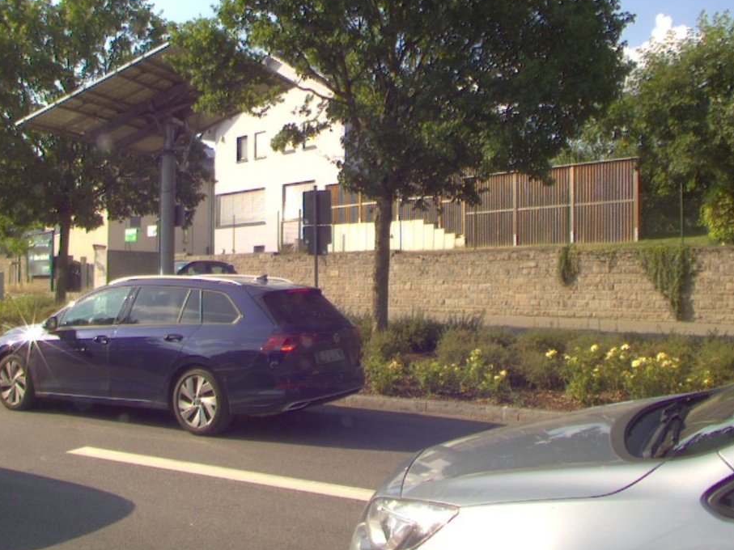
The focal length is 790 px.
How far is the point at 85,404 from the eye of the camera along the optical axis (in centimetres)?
895

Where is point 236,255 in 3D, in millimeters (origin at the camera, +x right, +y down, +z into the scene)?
(-5811, -852, 34894)

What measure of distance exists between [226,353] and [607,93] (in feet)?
19.2

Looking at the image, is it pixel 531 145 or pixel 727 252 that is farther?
pixel 727 252

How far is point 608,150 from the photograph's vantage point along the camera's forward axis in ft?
88.0

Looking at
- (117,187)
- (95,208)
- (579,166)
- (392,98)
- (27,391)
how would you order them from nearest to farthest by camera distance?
(27,391)
(392,98)
(95,208)
(117,187)
(579,166)

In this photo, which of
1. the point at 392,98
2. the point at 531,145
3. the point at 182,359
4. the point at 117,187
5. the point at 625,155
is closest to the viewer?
the point at 182,359

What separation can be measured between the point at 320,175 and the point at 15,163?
75.3ft

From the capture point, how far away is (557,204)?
88.5 ft

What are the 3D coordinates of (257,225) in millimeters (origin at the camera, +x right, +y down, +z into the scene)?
(-5771, -2491, 41309)

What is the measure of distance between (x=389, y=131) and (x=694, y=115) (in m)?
13.3

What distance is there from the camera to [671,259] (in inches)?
873

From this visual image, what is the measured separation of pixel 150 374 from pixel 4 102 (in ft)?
36.1

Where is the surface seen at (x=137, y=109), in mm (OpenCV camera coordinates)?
(-4334, -2992, 14575)

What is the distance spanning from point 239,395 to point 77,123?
933cm

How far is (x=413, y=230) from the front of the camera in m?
31.4

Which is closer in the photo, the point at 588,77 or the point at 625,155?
the point at 588,77

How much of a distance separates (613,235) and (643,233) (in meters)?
2.98

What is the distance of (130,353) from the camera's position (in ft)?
25.3

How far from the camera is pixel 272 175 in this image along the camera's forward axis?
40598 mm

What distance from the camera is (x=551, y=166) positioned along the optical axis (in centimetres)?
1282

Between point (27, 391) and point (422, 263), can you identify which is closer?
point (27, 391)

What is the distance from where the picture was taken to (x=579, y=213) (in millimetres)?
26425
